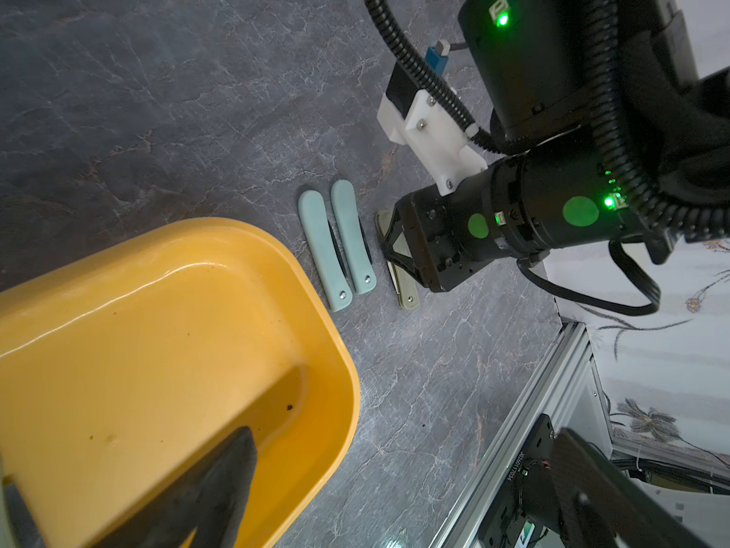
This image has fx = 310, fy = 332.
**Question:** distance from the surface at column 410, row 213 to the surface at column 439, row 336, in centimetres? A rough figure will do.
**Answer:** Approx. 19 cm

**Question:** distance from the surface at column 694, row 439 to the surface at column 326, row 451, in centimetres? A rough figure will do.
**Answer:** Approx. 73 cm

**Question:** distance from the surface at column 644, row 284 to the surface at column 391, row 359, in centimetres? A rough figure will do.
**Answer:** Approx. 22 cm

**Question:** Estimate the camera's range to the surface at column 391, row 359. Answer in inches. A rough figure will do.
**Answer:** Approx. 12 in

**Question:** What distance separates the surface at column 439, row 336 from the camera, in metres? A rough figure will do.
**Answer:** Approx. 0.35 m

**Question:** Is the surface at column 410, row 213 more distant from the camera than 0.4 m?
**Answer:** No

